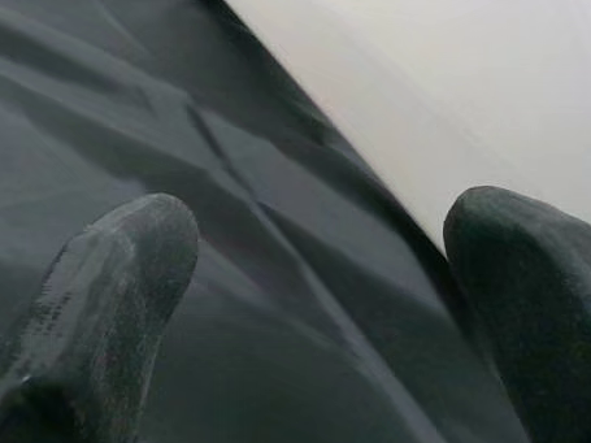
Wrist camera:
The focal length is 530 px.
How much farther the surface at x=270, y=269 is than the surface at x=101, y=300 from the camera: 159 mm.
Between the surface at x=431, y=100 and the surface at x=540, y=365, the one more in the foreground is the surface at x=540, y=365.
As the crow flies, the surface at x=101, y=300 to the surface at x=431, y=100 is 217 mm.
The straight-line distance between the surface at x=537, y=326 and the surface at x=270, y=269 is 155 mm.
